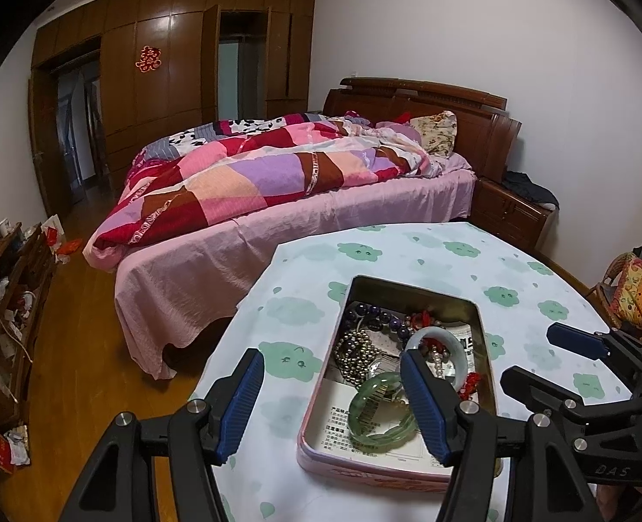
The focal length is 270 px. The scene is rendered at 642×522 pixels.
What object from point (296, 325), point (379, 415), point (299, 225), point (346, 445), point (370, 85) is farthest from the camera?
point (370, 85)

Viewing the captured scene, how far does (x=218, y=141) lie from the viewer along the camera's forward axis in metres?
1.00

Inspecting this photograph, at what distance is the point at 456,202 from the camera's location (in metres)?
1.39

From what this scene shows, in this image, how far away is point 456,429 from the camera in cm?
6.1

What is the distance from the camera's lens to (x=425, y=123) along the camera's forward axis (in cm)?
158.7

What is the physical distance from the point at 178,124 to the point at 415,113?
7.952 feet

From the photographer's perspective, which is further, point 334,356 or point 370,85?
point 370,85

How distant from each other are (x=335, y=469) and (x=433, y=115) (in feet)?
6.86

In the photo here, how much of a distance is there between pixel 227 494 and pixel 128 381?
38.36 inches

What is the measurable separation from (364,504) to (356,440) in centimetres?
5.4

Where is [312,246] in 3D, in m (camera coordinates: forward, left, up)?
(0.398, 0.013, 0.021)

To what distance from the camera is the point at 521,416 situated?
17.5cm

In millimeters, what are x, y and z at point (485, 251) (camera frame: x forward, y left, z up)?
(413, -292, 24)

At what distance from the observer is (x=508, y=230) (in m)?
1.31

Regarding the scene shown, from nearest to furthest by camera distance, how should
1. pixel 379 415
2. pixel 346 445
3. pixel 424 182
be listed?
1. pixel 346 445
2. pixel 379 415
3. pixel 424 182

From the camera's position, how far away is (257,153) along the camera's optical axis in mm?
973

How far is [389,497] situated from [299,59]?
148.82 inches

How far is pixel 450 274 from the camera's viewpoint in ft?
1.19

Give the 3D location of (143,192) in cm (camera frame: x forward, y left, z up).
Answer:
(84.8, 69.2, 28.1)

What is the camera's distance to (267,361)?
23.0cm

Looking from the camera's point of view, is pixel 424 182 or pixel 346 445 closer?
pixel 346 445

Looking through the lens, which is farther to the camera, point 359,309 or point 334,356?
point 359,309

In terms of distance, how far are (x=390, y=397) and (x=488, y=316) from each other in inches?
7.75
